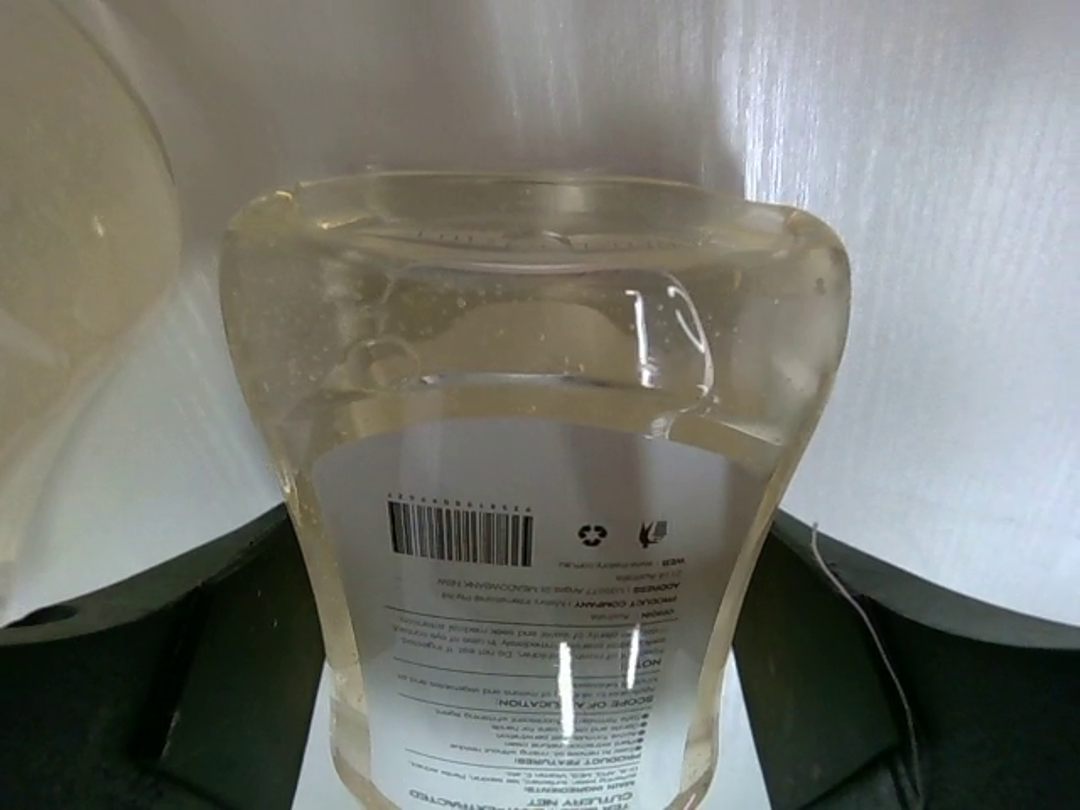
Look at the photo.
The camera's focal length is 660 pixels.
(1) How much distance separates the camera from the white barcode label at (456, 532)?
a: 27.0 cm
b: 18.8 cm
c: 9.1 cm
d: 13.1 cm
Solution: c
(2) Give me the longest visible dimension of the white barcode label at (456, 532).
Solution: 2.0 cm
